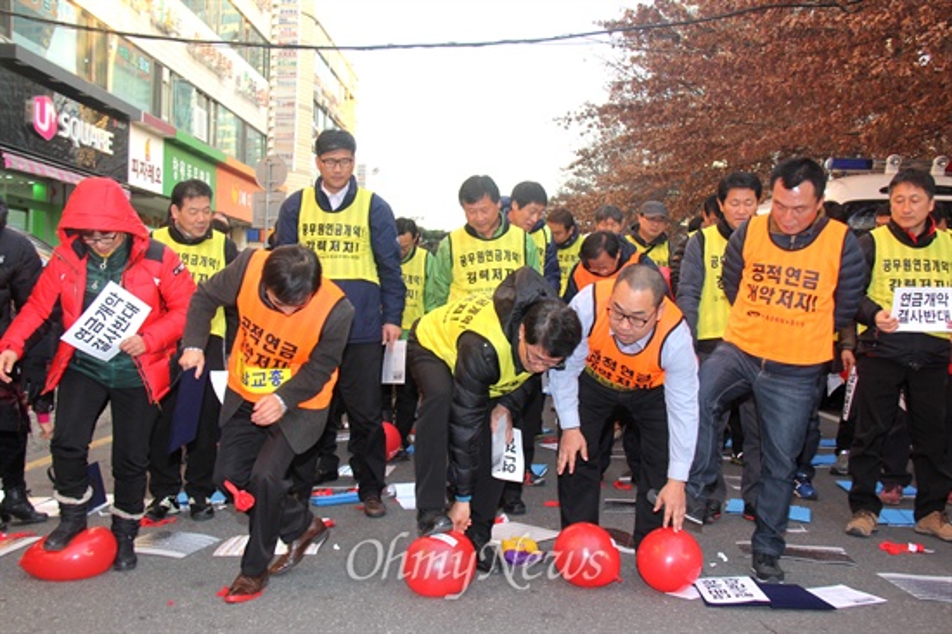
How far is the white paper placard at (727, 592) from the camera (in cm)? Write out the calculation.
Edges: (697, 592), (762, 590)
Real span ~ 30.0 cm
Span in pixels = sqrt((762 - 697)**2 + (592 - 590)**2) = 65 px
Focal length ~ 830 px
Depth = focal length * real span / span in pixels = 830 * 30.0 / 65 = 383.1 cm
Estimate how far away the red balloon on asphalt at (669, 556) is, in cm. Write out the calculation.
Edges: (635, 560), (703, 560)
Real span ~ 30.5 cm
Span in pixels = 703 - 635 = 68 px
Depth = focal length * real span / span in pixels = 830 * 30.5 / 68 = 372.3 cm
